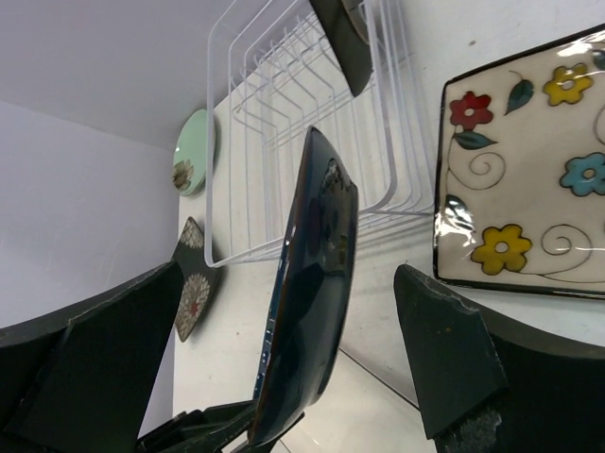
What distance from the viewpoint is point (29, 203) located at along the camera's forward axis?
0.724m

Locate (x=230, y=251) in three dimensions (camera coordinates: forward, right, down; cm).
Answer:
(68.7, -13.5, 3.6)

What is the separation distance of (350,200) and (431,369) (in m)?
0.082

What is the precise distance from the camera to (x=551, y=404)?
60mm

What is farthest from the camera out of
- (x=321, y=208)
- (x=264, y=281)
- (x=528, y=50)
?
(x=264, y=281)

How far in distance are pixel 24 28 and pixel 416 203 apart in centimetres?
67.8

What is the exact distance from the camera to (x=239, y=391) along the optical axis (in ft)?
1.978

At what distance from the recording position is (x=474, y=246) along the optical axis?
34.2 cm

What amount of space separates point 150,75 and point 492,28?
0.615 metres

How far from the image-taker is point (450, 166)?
1.208ft

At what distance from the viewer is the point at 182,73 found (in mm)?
730

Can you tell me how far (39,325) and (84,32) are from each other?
2.326 ft

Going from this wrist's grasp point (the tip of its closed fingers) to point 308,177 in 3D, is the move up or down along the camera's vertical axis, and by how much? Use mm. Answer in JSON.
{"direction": "up", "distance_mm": 37}

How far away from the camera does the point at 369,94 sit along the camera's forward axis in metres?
0.485

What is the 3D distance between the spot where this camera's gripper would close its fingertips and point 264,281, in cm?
45.4

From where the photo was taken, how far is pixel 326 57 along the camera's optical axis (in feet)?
1.784

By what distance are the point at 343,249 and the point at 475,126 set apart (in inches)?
10.81

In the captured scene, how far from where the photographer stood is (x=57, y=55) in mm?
650

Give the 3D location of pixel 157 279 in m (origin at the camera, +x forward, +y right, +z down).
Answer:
(0.125, -0.049, 0.016)

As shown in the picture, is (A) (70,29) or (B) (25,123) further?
(B) (25,123)

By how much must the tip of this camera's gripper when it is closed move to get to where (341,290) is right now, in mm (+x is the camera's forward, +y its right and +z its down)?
(9, 23, 8)

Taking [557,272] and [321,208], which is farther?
[557,272]

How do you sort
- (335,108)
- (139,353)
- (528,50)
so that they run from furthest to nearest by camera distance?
1. (335,108)
2. (528,50)
3. (139,353)

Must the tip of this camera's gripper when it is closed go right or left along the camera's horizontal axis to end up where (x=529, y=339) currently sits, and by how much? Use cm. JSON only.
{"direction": "right", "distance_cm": 5.4}

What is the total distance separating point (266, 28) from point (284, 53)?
0.173 ft

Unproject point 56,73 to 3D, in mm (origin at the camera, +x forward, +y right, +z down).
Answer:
(688, -463, -299)

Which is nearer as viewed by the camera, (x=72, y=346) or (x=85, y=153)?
(x=72, y=346)
